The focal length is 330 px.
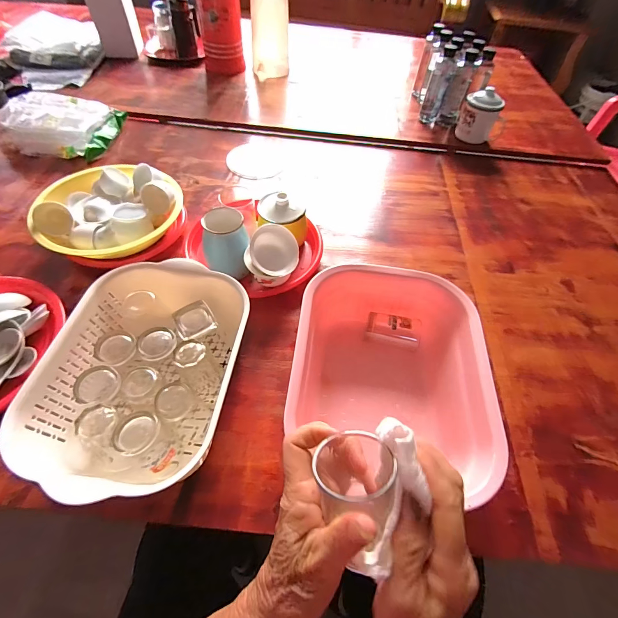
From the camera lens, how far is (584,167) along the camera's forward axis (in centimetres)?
86.6

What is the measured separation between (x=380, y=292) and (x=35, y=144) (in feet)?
2.859

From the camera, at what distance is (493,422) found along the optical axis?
1.195 feet

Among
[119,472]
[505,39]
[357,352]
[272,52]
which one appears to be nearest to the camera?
[119,472]

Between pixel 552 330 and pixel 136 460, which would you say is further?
pixel 552 330

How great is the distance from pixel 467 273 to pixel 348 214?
0.281 m

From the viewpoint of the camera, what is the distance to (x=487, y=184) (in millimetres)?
798

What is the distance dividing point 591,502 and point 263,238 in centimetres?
57.4

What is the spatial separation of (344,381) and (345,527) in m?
0.321

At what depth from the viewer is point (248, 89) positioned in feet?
3.671

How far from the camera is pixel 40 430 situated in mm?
382

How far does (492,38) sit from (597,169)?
1526 millimetres

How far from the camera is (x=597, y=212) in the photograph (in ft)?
2.454

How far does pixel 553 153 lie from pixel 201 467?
3.649 ft

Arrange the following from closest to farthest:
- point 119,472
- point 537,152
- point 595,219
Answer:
point 119,472 < point 595,219 < point 537,152

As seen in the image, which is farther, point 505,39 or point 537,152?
point 505,39

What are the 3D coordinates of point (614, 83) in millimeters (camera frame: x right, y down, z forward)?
(1692, -1248, 1822)

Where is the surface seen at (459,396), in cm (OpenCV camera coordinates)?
(19.4, 11.3, 42.5)

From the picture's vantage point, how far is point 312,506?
220mm

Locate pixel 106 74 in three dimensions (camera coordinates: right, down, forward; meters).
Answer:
(-0.650, -0.751, 1.056)

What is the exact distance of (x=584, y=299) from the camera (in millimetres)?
613

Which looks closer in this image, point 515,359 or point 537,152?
point 515,359

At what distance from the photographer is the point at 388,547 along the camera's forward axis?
0.198 metres
